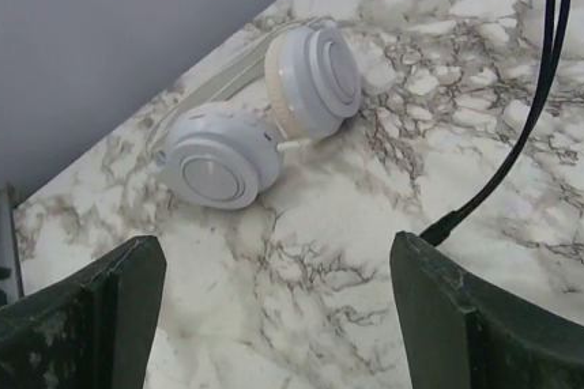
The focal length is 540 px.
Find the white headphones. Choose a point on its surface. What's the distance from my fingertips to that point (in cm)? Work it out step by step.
Where the fingertips would meet: at (270, 248), depth ≈ 14.9 cm
White headphones: at (219, 157), depth ≈ 35.9 cm
Forward = object depth - fingertip depth = 35.9 - 14.9 = 21.0 cm
Right of the fingertips ≈ -4.2 cm
Down from the fingertips ≈ -3.3 cm
Distance = √(forward² + right² + down²) = √(21.0² + (-4.2)² + (-3.3)²) = 21.7 cm
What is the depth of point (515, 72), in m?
0.37
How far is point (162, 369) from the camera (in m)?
0.34
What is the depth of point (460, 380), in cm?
8.5
